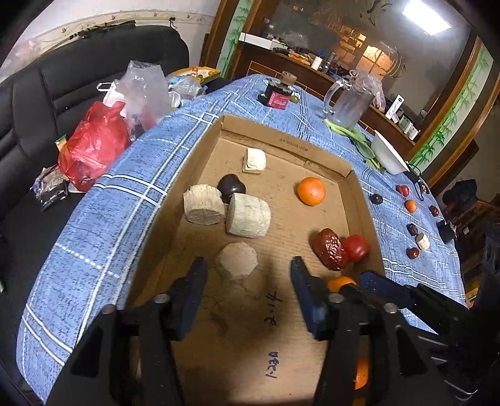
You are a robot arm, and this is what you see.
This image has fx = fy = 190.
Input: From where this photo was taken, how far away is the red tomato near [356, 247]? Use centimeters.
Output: 17.7 centimeters
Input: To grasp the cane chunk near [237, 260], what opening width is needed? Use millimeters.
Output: 27 millimeters
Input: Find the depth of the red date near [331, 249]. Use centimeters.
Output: 16.5 centimeters
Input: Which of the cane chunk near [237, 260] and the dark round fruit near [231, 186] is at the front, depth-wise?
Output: the cane chunk
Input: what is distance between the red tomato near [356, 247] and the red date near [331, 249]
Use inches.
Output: 1.5 inches
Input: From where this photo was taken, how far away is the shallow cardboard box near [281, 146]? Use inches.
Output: 9.7 inches
